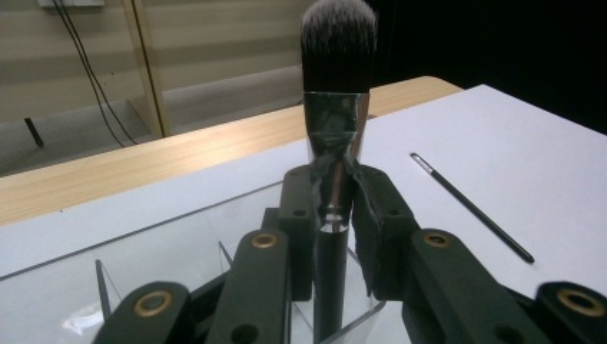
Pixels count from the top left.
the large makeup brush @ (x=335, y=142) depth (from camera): 8.2cm
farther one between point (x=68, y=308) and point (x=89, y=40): Point (x=89, y=40)
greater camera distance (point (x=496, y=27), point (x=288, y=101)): Point (x=288, y=101)
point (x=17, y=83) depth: 99.6cm
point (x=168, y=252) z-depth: 11.6cm
